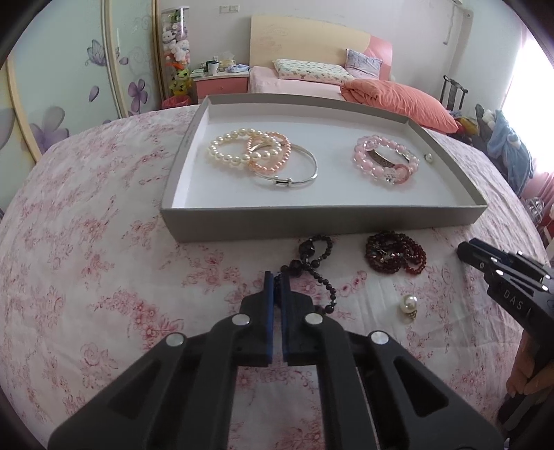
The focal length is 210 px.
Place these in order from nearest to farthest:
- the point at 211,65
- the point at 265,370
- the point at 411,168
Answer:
the point at 265,370
the point at 411,168
the point at 211,65

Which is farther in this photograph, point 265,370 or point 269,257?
point 269,257

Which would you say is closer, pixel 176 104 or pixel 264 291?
pixel 264 291

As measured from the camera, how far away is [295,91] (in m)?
1.185

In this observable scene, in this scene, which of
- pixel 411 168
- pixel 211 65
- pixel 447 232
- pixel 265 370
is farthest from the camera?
pixel 211 65

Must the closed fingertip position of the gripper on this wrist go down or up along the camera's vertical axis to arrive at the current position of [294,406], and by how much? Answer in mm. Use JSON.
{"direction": "down", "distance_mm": 63}

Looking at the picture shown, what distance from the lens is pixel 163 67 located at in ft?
4.406

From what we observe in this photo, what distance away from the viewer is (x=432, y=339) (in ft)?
0.349

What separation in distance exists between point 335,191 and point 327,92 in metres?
1.425

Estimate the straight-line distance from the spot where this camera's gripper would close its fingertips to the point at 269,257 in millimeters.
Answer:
18

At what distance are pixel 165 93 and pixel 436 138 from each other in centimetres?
225.1

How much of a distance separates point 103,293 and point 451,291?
27.4 centimetres

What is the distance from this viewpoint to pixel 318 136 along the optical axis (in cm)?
24.3

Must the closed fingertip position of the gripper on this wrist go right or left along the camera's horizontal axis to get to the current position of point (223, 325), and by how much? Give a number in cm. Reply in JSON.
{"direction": "left", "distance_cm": 2.0}

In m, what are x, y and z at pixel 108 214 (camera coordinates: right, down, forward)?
(-0.153, -0.011, 0.149)

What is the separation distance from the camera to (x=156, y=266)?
128 mm

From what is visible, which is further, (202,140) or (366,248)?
(202,140)

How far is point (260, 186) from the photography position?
0.180m

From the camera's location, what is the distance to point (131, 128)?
24.8cm

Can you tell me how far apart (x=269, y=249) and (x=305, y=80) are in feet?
5.623

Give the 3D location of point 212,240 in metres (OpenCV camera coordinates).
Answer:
(-0.044, 0.010, 0.142)

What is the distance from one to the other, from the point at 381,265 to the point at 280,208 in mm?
84

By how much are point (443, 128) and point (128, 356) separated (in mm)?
1594

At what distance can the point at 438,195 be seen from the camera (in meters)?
0.204

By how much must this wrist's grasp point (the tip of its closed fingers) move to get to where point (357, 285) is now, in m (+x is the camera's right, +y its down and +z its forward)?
(0.055, 0.006, 0.002)

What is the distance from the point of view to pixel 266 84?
1.243 metres

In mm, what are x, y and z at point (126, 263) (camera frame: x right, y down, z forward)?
(-109, 27, 125)
